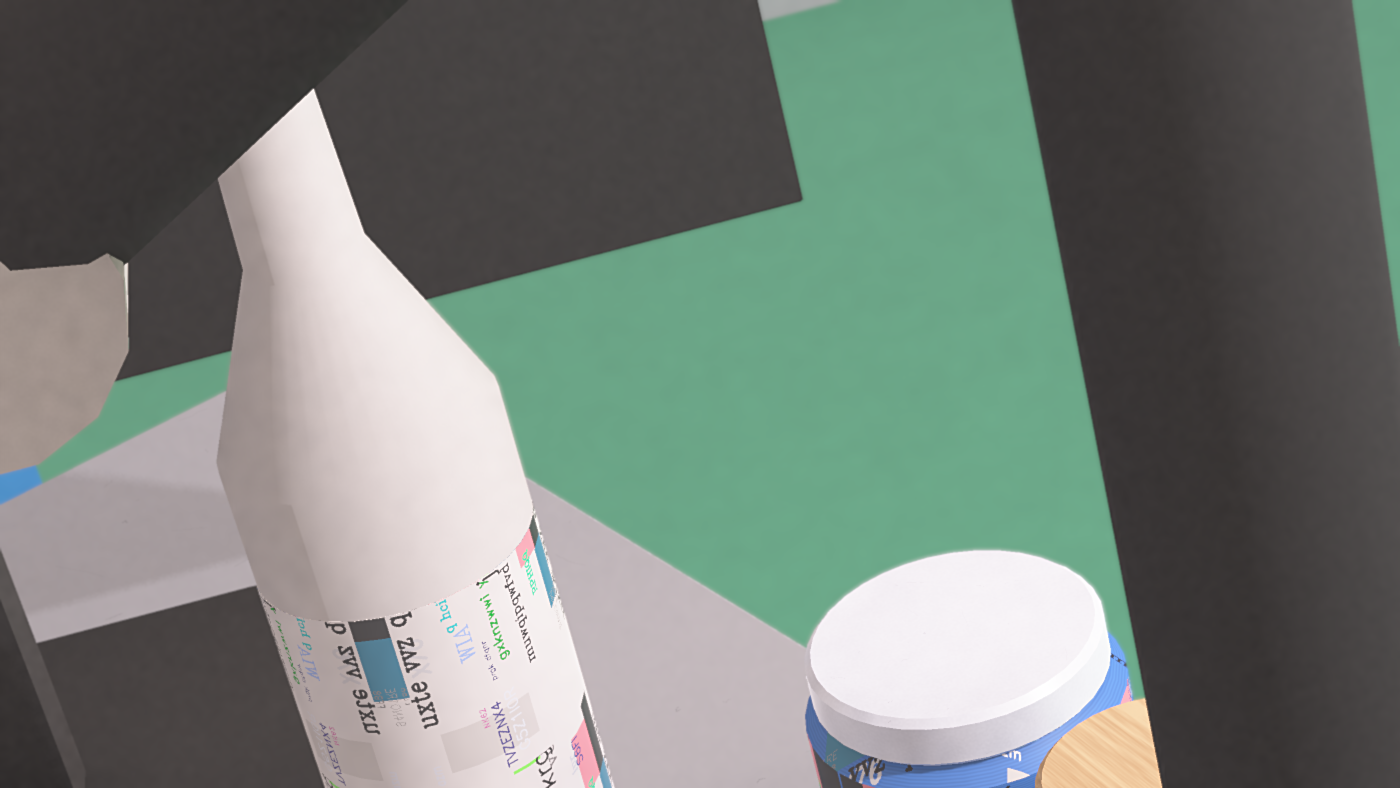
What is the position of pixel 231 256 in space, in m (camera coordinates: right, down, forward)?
(-0.142, -0.042, 1.000)

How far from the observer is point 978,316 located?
9.225 ft

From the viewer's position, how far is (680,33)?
98.6cm

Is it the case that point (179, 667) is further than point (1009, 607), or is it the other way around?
point (179, 667)

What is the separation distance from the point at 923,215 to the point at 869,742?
2.167m

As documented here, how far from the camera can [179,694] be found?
1.102 m

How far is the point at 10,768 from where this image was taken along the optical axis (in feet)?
3.416

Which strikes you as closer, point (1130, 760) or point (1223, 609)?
point (1223, 609)

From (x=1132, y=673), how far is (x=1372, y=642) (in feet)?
5.870

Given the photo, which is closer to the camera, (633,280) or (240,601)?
(240,601)

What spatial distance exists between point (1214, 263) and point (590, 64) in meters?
0.497

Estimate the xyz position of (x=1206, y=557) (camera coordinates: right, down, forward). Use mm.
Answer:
(82, 27, 539)

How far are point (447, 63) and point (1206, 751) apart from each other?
47.6 cm

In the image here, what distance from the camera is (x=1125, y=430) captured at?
0.536 m

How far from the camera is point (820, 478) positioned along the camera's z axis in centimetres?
263.9

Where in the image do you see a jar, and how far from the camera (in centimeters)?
(957, 673), 85.4 centimeters

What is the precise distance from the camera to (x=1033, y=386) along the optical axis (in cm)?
269.1

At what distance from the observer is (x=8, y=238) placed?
0.604m
